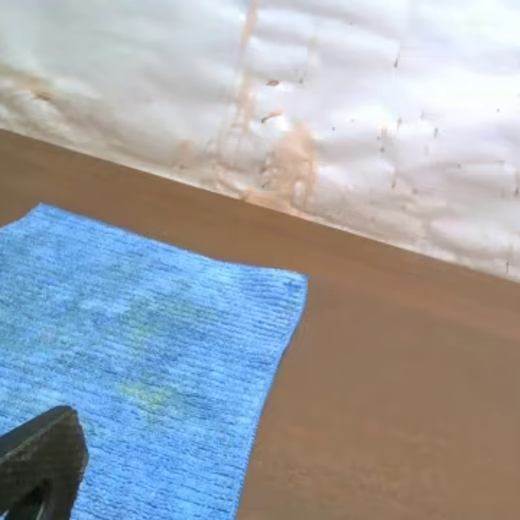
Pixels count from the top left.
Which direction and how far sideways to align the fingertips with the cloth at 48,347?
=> left: 18.8 centimetres
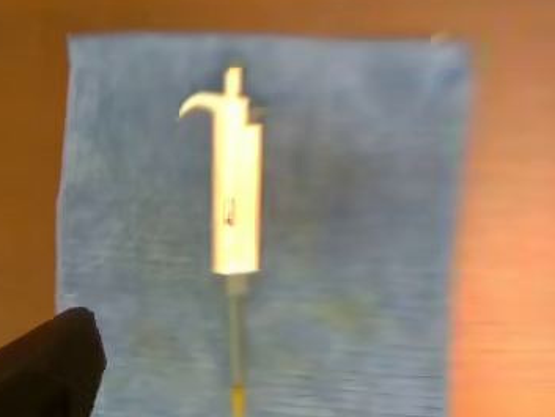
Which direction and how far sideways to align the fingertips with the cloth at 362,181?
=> right: 1.4 centimetres
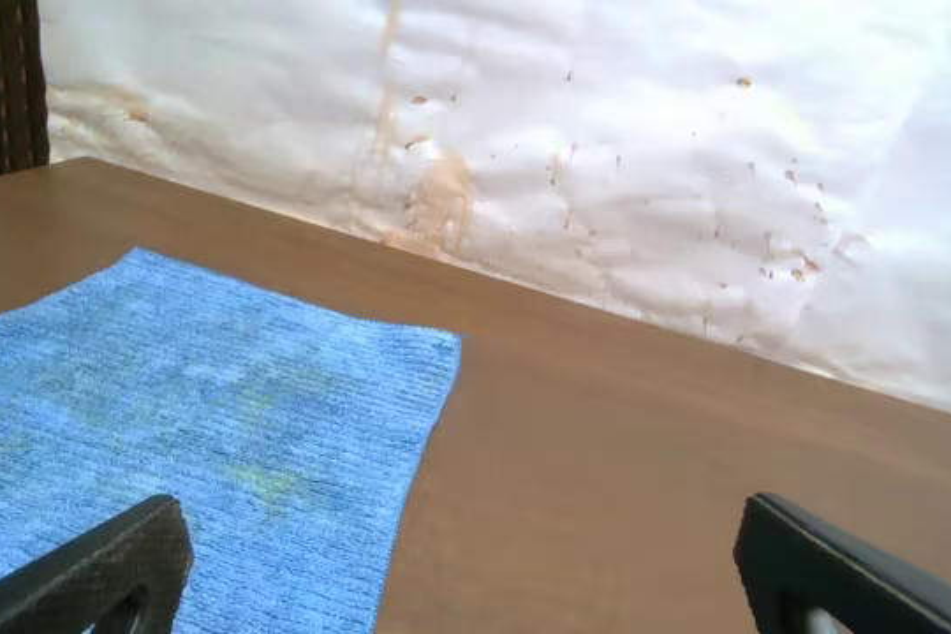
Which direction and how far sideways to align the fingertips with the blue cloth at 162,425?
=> left: 17.8 centimetres
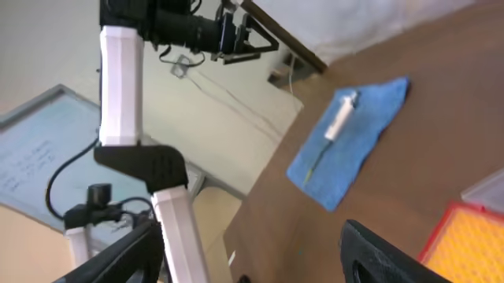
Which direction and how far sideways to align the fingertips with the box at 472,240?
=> right: 19.0 centimetres
